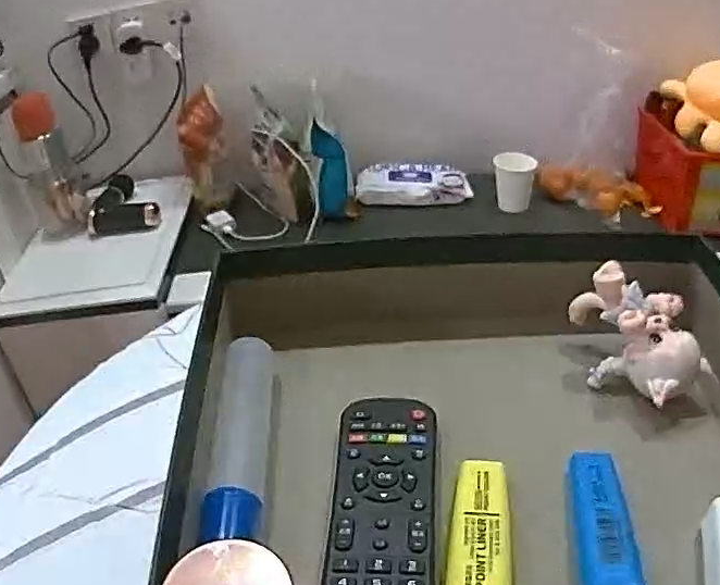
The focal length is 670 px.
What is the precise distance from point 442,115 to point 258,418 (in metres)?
0.968

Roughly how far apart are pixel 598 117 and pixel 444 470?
3.124 feet

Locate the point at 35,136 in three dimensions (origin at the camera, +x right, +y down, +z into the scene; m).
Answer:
(-0.508, -0.271, 0.971)

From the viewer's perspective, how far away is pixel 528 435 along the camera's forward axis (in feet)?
1.010

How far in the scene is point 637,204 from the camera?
113.4cm

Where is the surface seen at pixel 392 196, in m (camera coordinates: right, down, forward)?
(0.055, -0.165, 1.135)

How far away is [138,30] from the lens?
3.456ft

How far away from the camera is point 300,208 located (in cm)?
109.9

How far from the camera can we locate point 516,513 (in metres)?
0.271

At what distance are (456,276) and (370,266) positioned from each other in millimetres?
47

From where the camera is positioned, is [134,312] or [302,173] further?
[302,173]

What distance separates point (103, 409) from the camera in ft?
1.108

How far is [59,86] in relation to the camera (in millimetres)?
1095

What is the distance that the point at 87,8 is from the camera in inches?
40.83

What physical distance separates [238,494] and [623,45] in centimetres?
112.2

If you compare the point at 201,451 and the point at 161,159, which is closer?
the point at 201,451

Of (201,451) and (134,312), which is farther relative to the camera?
(134,312)

